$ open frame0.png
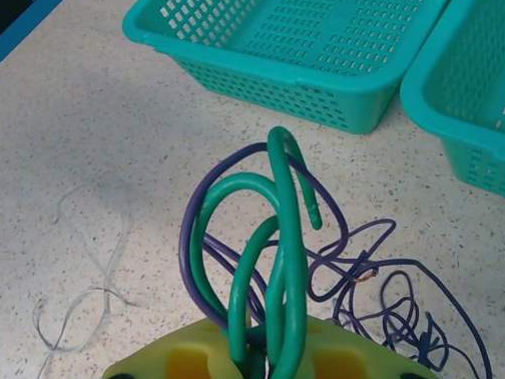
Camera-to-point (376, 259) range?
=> 11.4 inches
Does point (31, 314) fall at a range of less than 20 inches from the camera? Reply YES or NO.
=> YES
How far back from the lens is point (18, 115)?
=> 20.3 inches
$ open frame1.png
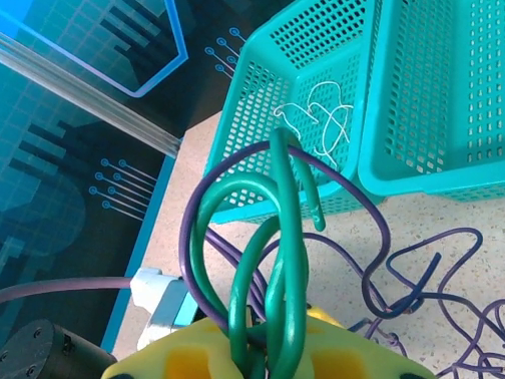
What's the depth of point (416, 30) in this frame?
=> 16.3 inches
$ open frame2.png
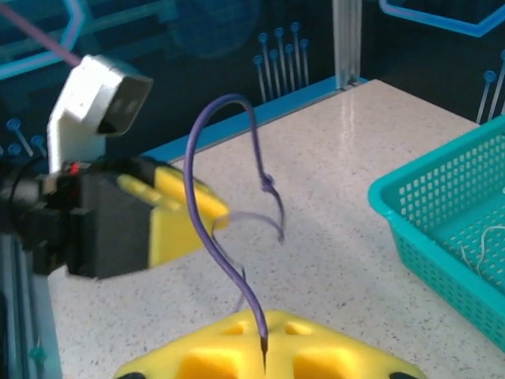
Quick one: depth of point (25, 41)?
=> 22.8 inches
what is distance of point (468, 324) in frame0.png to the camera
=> 9.9 inches
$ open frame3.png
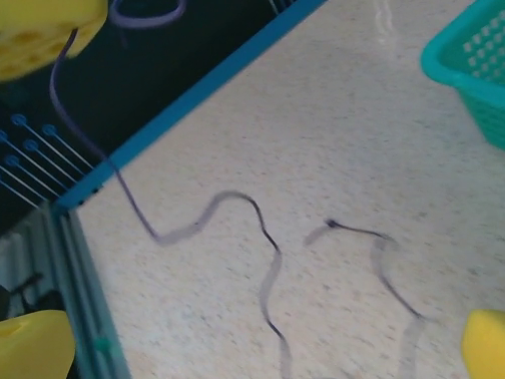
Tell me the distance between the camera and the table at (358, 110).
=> 17.7 inches
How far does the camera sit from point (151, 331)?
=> 15.5 inches
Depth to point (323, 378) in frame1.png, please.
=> 2.7 inches
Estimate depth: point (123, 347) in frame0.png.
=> 12.4 inches
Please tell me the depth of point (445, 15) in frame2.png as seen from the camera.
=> 24.6 inches
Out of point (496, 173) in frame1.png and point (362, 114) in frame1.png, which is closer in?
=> point (496, 173) in frame1.png
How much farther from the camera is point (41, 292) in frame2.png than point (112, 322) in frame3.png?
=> 3.5 inches
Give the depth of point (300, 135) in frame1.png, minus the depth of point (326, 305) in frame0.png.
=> 12.2 inches
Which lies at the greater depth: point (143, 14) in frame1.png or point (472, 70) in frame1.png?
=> point (143, 14) in frame1.png
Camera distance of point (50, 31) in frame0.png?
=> 23.8 inches
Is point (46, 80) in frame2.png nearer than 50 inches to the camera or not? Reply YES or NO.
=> YES
